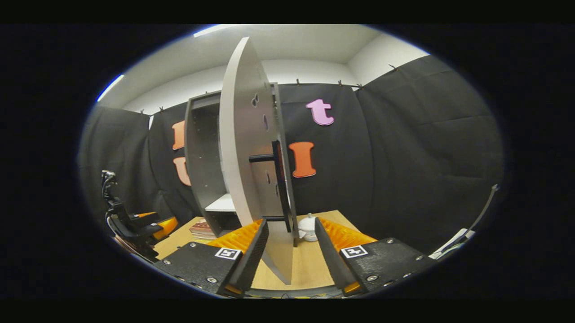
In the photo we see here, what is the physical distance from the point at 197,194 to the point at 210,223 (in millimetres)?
177

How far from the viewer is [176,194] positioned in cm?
88.0

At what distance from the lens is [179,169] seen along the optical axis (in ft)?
2.805

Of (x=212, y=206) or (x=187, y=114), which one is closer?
(x=187, y=114)

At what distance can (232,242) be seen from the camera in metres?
0.090

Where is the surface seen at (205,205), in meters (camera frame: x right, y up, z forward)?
(-0.389, -0.178, 0.539)

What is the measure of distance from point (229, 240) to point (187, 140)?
54.2 cm

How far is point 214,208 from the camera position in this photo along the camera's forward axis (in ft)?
1.784

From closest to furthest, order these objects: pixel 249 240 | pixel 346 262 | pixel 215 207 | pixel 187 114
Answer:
pixel 346 262
pixel 249 240
pixel 187 114
pixel 215 207

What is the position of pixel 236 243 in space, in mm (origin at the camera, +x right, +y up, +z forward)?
(-42, -66, 89)

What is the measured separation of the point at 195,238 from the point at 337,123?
4.487 feet

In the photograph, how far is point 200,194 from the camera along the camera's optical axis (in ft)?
1.661

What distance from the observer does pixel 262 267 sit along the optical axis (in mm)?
443

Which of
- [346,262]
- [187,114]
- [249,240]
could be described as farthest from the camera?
[187,114]

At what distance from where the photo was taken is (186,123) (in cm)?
39.8

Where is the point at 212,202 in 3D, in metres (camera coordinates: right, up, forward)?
(-0.391, -0.181, 0.606)

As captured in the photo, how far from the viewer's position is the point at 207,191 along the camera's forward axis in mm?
583

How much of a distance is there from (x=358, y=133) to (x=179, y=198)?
1664 millimetres

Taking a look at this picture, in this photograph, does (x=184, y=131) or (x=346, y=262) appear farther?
(x=184, y=131)

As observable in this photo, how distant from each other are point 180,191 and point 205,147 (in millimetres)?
704

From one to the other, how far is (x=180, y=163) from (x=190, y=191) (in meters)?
0.292

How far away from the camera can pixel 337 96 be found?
0.886m

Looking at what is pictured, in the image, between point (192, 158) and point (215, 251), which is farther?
point (192, 158)
